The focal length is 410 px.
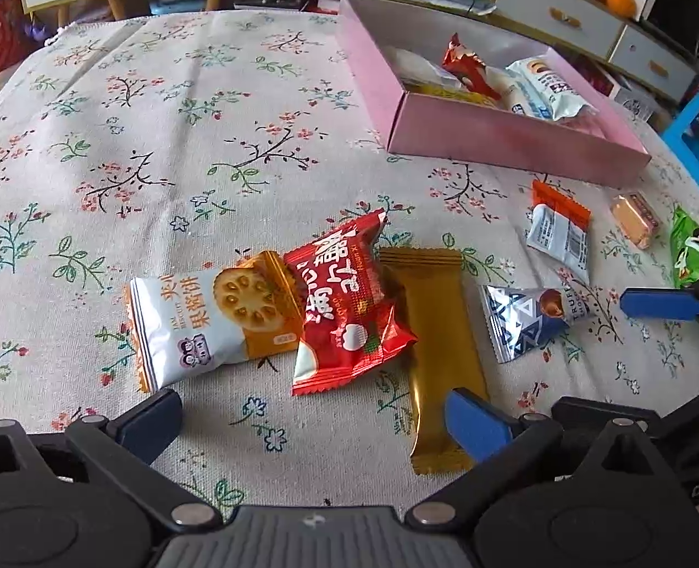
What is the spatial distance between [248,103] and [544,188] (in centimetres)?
21.1

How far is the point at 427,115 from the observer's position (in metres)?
0.23

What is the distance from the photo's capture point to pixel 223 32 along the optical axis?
314 millimetres

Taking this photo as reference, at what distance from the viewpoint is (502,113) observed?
0.753 feet

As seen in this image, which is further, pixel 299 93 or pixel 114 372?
pixel 299 93

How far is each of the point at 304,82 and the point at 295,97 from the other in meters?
0.03

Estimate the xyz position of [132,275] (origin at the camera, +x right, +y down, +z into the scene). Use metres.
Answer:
(-0.098, -0.005, 0.167)

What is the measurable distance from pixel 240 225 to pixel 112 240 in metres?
0.07

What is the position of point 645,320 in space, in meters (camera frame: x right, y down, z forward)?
(0.199, 0.022, 0.221)

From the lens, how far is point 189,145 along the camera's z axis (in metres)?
0.22

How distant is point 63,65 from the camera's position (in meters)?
0.26

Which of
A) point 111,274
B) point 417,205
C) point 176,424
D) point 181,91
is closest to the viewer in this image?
point 176,424

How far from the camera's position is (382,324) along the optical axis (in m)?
0.15

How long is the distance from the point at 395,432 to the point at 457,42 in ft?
1.05

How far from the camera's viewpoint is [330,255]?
0.529 feet

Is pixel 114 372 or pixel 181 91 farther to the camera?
pixel 181 91

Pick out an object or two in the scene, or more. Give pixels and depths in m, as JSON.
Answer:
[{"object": "red packet", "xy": [343, 304], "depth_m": 0.150}, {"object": "white-and-orange biscuit packet", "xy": [205, 326], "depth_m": 0.150}, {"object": "floral tablecloth", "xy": [107, 145], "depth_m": 0.211}, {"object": "gold bar", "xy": [437, 353], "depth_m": 0.164}]

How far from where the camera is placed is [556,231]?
0.23 m
